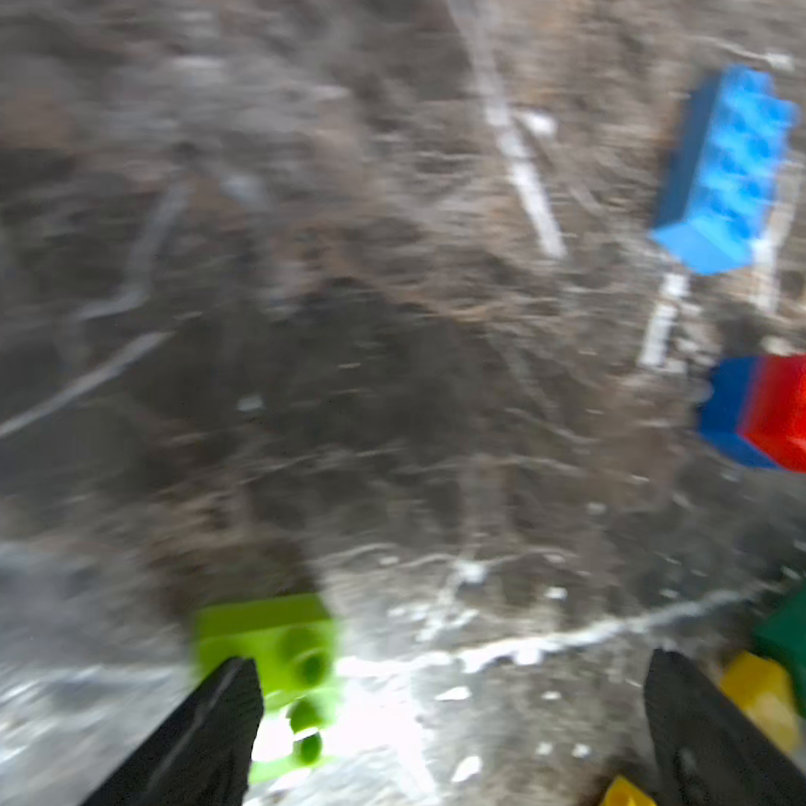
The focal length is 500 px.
**Question:** Are my fingertips within 3 cm of the lime brick seen at x=269, y=639? True or false?
**Answer:** false

